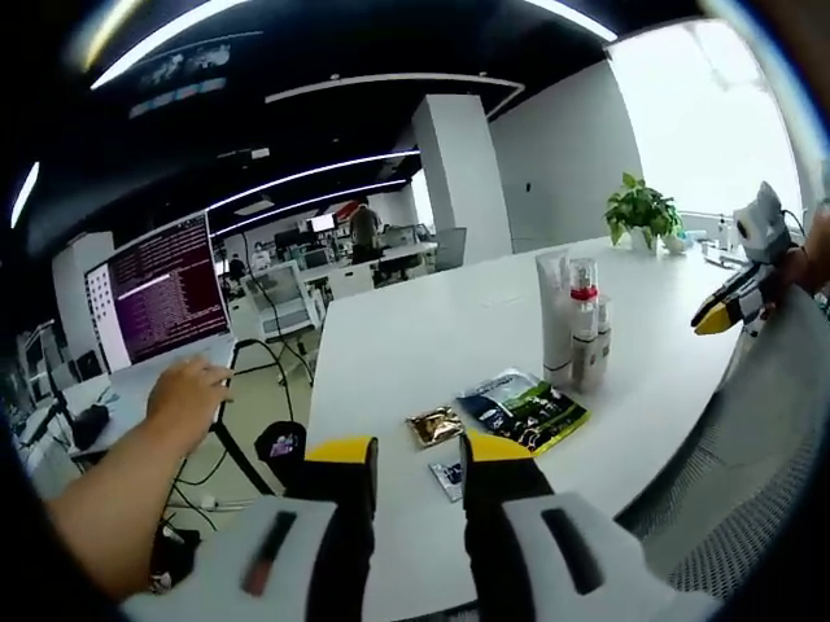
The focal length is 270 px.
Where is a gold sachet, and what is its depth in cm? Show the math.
Pixel: (433, 425)
Edge pixels: (413, 434), (459, 418)
Size in the image = √((459 − 413)² + (434 − 418)²) = 49 px
Physical size ≈ 6.1 cm
Distance = focal length × physical size ÷ size in the image = 270 × 6.1 ÷ 49 = 33.6 cm
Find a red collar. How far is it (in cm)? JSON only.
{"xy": [584, 293], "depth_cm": 30.9}
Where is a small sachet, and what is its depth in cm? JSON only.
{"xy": [449, 476], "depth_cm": 24.8}
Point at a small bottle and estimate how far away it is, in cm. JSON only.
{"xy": [602, 345], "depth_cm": 29.5}
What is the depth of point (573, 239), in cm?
287.5
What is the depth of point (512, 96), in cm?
279.1
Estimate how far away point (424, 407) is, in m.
0.373
